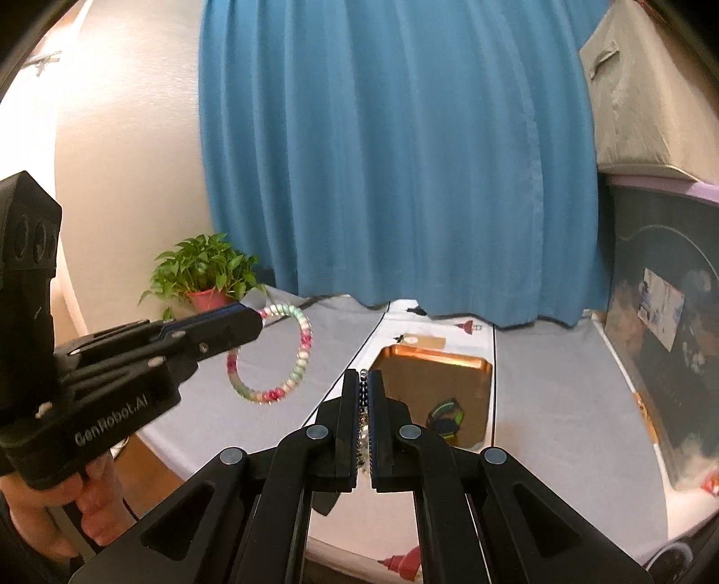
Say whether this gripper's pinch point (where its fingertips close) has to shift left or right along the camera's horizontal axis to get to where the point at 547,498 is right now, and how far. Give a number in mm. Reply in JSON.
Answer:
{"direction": "right", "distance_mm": 44}

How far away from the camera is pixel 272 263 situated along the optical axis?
0.886 metres

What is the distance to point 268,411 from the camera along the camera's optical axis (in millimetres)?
487

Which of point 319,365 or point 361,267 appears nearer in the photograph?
point 319,365

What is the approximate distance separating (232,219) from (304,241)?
32.2cm

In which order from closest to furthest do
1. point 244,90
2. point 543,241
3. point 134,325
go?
point 134,325 < point 543,241 < point 244,90

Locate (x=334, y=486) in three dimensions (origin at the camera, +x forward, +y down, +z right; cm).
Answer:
(6.3, 5.0, -0.7)

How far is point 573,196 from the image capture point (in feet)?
1.567

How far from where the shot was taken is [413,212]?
0.705 meters

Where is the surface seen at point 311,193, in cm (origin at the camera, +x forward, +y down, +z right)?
(76.9, -32.6, -14.4)

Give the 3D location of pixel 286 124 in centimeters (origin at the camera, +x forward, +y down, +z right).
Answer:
(67.3, -53.0, -21.8)

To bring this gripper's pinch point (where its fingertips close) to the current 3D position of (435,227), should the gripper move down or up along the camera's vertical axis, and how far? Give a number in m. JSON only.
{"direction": "up", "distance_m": 0.223}

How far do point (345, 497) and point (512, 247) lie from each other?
59.7 centimetres

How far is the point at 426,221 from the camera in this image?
649 mm

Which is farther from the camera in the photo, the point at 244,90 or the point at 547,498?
the point at 244,90

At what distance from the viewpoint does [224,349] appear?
5.07 inches

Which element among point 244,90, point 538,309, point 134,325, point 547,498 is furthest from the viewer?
point 244,90

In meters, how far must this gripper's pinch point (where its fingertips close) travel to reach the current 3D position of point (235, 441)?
0.419

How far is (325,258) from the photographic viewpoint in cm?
87.2

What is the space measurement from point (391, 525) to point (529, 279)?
23.16 inches

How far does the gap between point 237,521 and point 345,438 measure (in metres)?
0.041

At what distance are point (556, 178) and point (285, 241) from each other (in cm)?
81.2

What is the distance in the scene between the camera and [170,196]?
75.1 centimetres

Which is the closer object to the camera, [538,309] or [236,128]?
[538,309]

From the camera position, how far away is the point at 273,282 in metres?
0.944

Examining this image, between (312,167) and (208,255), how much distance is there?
1.352 feet

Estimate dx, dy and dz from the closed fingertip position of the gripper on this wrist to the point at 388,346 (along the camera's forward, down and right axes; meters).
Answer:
(0.505, 0.062, 0.063)
